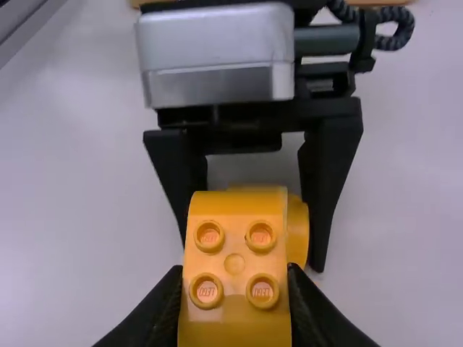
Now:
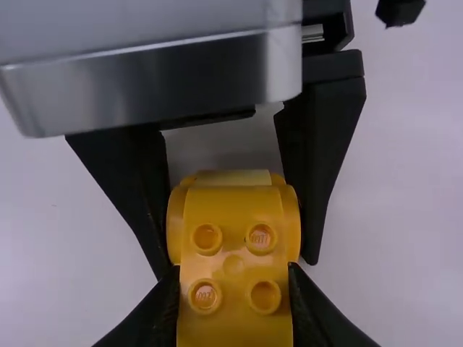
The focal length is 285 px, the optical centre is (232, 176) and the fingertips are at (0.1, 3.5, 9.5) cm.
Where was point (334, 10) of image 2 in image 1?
[340, 70]
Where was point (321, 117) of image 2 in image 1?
[326, 143]
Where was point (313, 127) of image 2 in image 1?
[321, 151]
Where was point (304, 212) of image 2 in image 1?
[313, 224]
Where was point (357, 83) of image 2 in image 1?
[356, 120]
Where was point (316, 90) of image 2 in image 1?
[323, 122]
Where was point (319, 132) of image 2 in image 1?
[325, 155]
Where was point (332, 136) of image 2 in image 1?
[334, 159]
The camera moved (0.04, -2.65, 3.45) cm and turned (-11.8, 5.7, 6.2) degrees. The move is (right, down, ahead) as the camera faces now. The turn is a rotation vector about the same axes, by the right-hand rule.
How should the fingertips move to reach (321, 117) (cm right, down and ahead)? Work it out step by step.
Match in image 1: (326, 143)
Lens distortion: small
Corrected for the turn = (326, 143) rotated by (11.8, -5.7, -6.2) degrees = (292, 74)
Disparity in y = 74 - 117 = -43 px
Pixels from centre = 74 - 176 = -102 px
Depth = (focal length * move down - pixels from centre * move ahead) / disparity = (285 * (-2.65) - (-102) * 3.45) / (-43) = (-755.25 - (-351.9)) / (-43) = -403.35 / (-43) = 9.4 cm
Right of the camera = (x - centre x) * depth / focal length = (321 - 232) * 9.4 / 285 = 2.9 cm
Down from the camera = (y - centre y) * depth / focal length = (117 - 176) * 9.4 / 285 = -1.9 cm
Offset = (right, down, depth) - fingertips = (2.9, -1.9, 9.4) - (0.1, 3.5, 9.5) = (2.8, -5.4, -0.1) cm
If I closed now, would that point be between the fingertips? no
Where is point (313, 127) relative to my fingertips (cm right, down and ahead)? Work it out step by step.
Match in image 1: (321, 151)
Lens distortion: small
Corrected for the turn = (321, 151) rotated by (11.8, -5.7, -6.2) degrees = (287, 83)
Disparity in y = 83 - 127 = -44 px
Pixels from centre = 83 - 176 = -93 px
Depth = (focal length * move down - pixels from centre * move ahead) / disparity = (285 * (-2.65) - (-93) * 3.45) / (-44) = (-755.25 - (-320.85)) / (-44) = -434.4 / (-44) = 9.9 cm
Right of the camera = (x - centre x) * depth / focal length = (313 - 232) * 9.9 / 285 = 2.8 cm
Down from the camera = (y - centre y) * depth / focal length = (127 - 176) * 9.9 / 285 = -1.7 cm
Offset = (right, down, depth) - fingertips = (2.8, -1.7, 9.9) - (0.1, 3.5, 9.5) = (2.7, -5.2, 0.4) cm
If I closed now, would that point be between the fingertips? no
